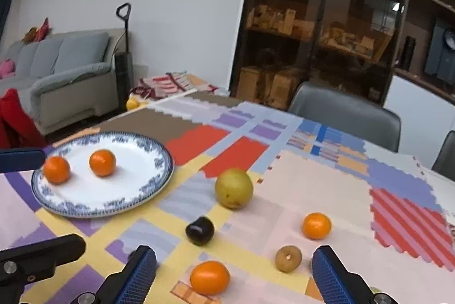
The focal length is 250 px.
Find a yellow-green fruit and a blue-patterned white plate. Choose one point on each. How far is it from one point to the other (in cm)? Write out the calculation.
Yellow-green fruit: pixel (233, 186), depth ≈ 29.3 cm
Blue-patterned white plate: pixel (143, 162), depth ≈ 36.0 cm
Difference across the image ≈ 14.0 cm
Depth difference = 36.0 - 29.3 = 6.7 cm
Distance = sqrt(difference across the image^2 + depth difference^2) = sqrt(14.0^2 + 6.7^2) = 15.5 cm
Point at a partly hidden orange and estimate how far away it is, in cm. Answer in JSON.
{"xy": [103, 161], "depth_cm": 30.2}
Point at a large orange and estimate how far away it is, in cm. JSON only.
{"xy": [55, 168], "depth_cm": 27.0}
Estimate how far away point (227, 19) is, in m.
1.46
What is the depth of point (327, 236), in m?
0.30
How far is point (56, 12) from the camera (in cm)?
195.4
